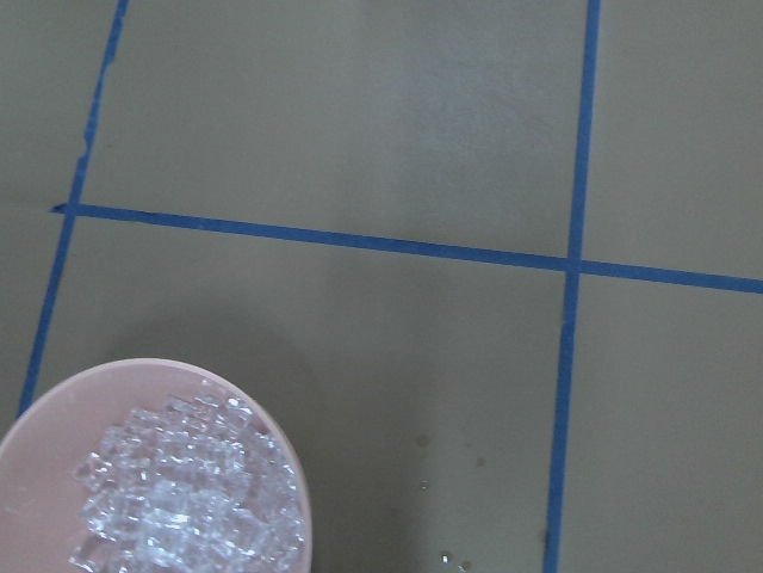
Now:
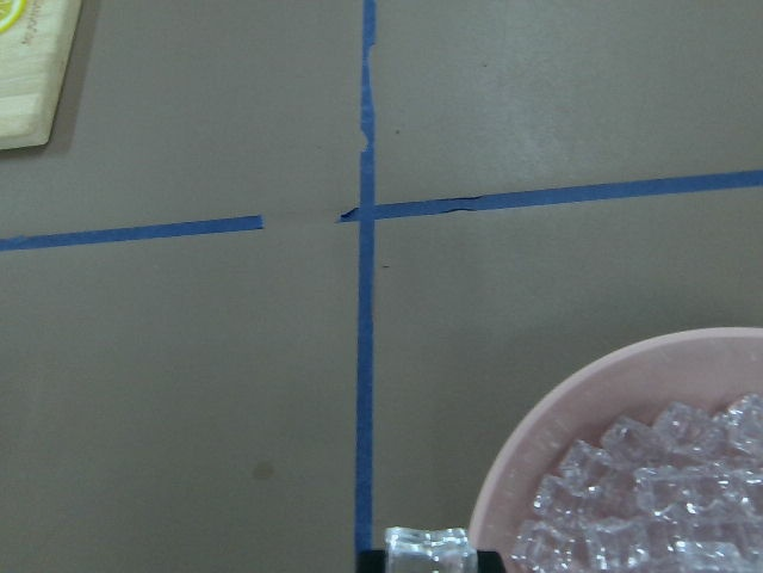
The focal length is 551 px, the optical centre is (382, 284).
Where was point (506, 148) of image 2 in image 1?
[184, 178]
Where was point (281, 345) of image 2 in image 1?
out of view
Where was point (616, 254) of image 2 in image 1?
[234, 278]
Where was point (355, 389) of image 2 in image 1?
[32, 344]
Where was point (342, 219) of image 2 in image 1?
[53, 210]
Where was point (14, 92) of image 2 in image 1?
out of view
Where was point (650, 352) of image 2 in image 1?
[132, 367]
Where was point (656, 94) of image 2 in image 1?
[301, 158]
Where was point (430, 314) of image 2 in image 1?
[97, 298]
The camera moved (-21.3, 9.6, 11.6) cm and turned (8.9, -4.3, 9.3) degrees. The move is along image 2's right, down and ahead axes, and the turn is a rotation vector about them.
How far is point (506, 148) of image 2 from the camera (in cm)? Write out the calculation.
Match in image 1: (184, 178)
Lens distortion: small
Corrected for the turn = (184, 178) rotated by (-8.9, 4.3, -9.3) degrees = (225, 295)
Disparity in x = 225 - 506 = -281 px
Pixels from centre = 225 - 382 = -157 px
Depth = (focal length * move right - pixels from centre * move ahead) / disparity = (551 * (-21.3) - (-157) * 11.6) / (-281) = (-11736.3 - (-1821.2)) / (-281) = -9915.1 / (-281) = 35.3 cm
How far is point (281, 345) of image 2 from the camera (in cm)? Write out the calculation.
Match in image 1: out of view, so can't triangulate
Depth by eye: about 34.2 cm
